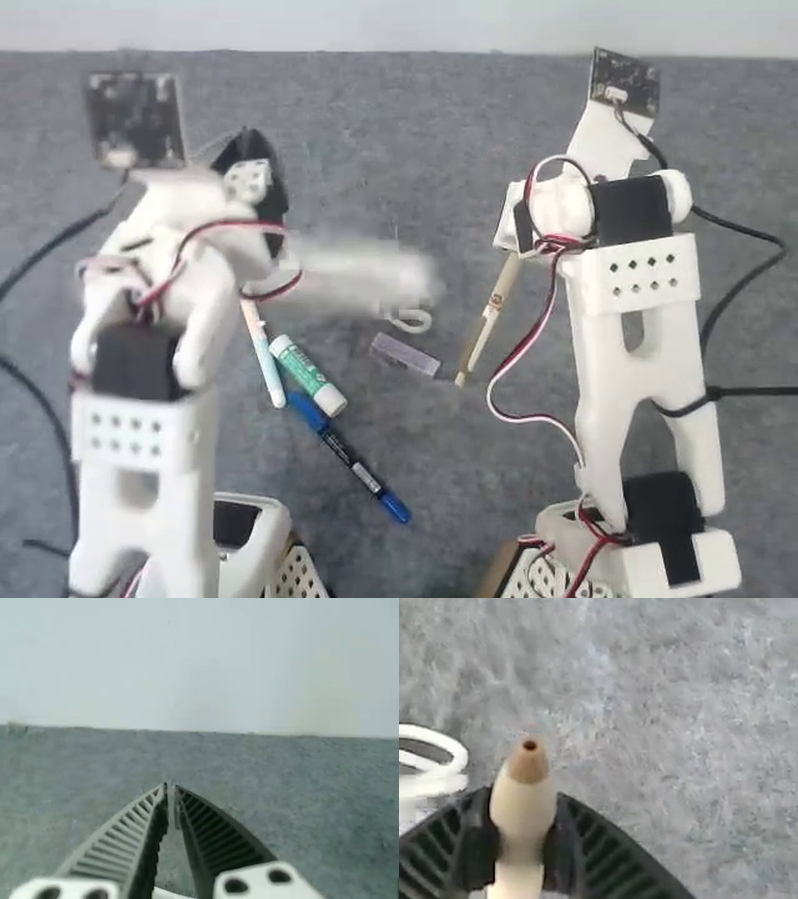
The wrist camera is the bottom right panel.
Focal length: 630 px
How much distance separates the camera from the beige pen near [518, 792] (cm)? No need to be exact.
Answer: 12 centimetres from the camera.
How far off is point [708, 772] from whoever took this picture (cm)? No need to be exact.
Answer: Roughly 27 centimetres from the viewpoint.
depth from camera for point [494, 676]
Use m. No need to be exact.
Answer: Around 0.28 metres.
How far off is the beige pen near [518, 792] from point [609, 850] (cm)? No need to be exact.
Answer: About 2 centimetres apart.
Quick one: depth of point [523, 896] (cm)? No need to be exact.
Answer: It's about 14 centimetres away.
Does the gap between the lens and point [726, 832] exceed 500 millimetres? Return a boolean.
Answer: False
